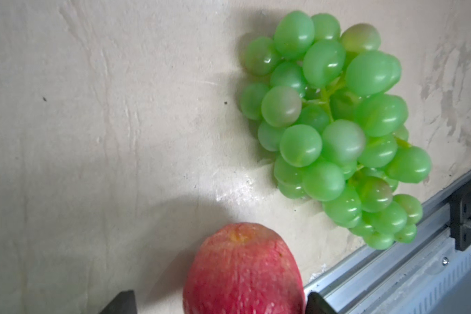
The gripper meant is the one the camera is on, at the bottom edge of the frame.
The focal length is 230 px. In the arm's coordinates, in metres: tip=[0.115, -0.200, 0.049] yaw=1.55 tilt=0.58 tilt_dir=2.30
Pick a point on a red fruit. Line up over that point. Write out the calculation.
Red fruit: at (243, 290)
Where the gripper would land: (217, 307)
Gap right in the picture ≈ 0.005 m
Gap up in the picture ≈ 0.012 m
Picture right, in the arm's axes = (cos(yaw), sin(yaw)) = (cos(1.55), sin(1.55)) = (0.021, 1.000)
Picture up, in the arm's axes = (-sin(yaw), cos(yaw)) = (-1.000, 0.021)
Move = gap right × picture right + gap up × picture up = 0.005 × (0.021, 1.000) + 0.012 × (-1.000, 0.021) = (-0.012, 0.005) m
Target = tip + move = (0.115, -0.200) + (-0.012, 0.005) = (0.103, -0.195) m
Length of the move = √((-0.012)² + 0.005²) = 0.013 m
Lined up before the move (within 0.02 m)? 0.013 < 0.02, so yes
